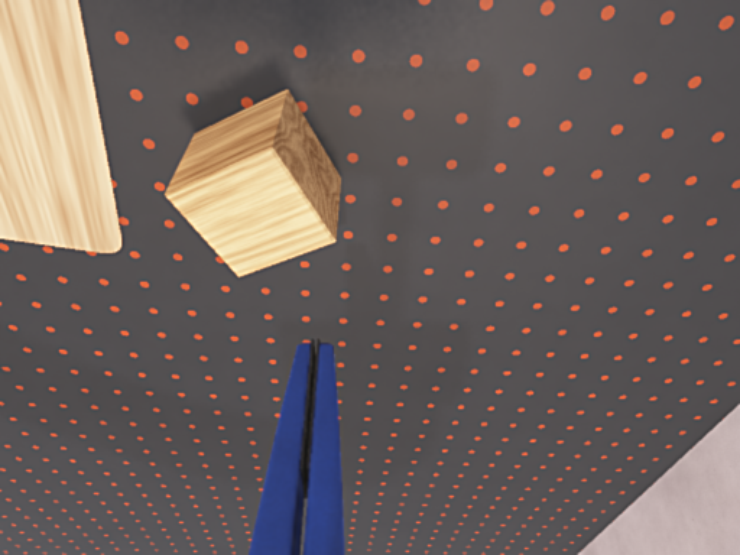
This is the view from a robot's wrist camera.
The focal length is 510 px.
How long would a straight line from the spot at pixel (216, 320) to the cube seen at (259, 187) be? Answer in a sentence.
The spot at pixel (216, 320) and the cube seen at (259, 187) are 141 millimeters apart.
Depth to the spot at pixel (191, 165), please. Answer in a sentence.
The spot at pixel (191, 165) lies at roughly 189 millimeters from the camera.
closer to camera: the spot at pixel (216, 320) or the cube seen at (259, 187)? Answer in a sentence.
Of the spot at pixel (216, 320) and the cube seen at (259, 187), nearest the camera position is the cube seen at (259, 187).
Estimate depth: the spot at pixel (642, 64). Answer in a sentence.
The spot at pixel (642, 64) has a depth from the camera of 192 millimeters.
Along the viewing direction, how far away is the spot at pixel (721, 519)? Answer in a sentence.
The spot at pixel (721, 519) appears at a camera distance of 367 millimeters.
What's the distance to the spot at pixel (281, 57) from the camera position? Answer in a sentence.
Relative to the camera, the spot at pixel (281, 57) sits at a depth of 191 millimeters.
